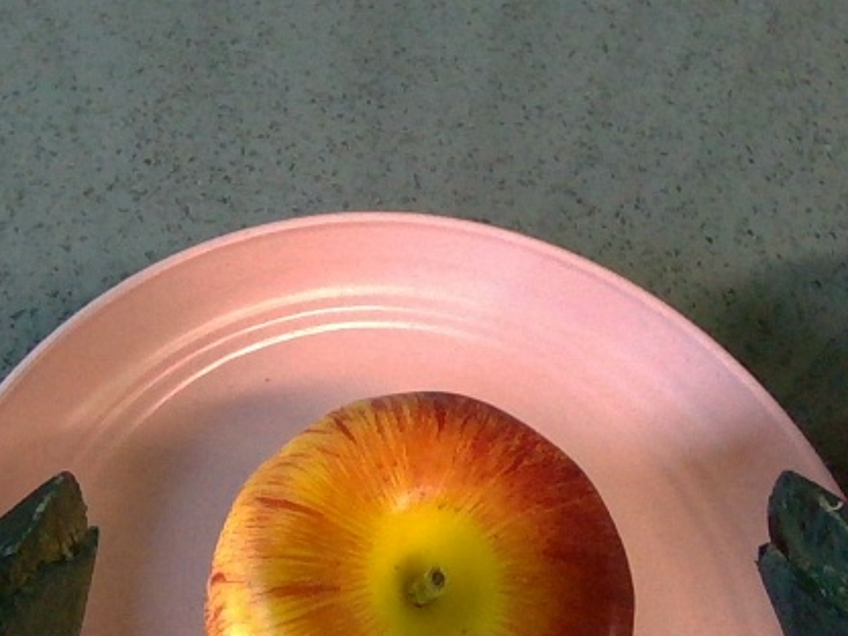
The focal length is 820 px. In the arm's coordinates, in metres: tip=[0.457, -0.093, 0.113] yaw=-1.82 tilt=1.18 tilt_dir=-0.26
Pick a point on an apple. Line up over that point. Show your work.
Apple: at (418, 608)
Where the gripper would land: (391, 551)
Error right in the image ≈ 0.004 m
Error up in the image ≈ -0.007 m
Image right, in the arm's axes = (cos(yaw), sin(yaw)) = (cos(-1.82), sin(-1.82)) = (-0.247, -0.969)
Image up, in the arm's axes = (-sin(yaw), cos(yaw)) = (0.969, -0.247)
Move = error right · image right + error up · image up = 0.004 · (-0.247, -0.969) + (-0.007) · (0.969, -0.247) = (-0.008, -0.002) m
New position = tip + move = (0.457, -0.093) + (-0.008, -0.002) = (0.449, -0.095) m
Length of the move = √((-0.008)² + (-0.002)²) = 0.008 m
Lined up already (within 0.02 m)? 0.008 < 0.02, so yes
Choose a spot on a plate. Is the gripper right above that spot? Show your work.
Plate: at (202, 361)
Where the gripper would land: (391, 551)
Error right in the image ≈ -0.039 m
Error up in the image ≈ 0.068 m
Image right, in the arm's axes = (cos(yaw), sin(yaw)) = (cos(-1.82), sin(-1.82)) = (-0.247, -0.969)
Image up, in the arm's axes = (-sin(yaw), cos(yaw)) = (0.969, -0.247)
Move = error right · image right + error up · image up = -0.039 · (-0.247, -0.969) + 0.068 · (0.969, -0.247) = (0.076, 0.021) m
New position = tip + move = (0.457, -0.093) + (0.076, 0.021) = (0.533, -0.072) m
Length of the move = √(0.076² + 0.021²) = 0.079 m
Lined up (within 0.02 m)? 0.079 ≥ 0.02, so no
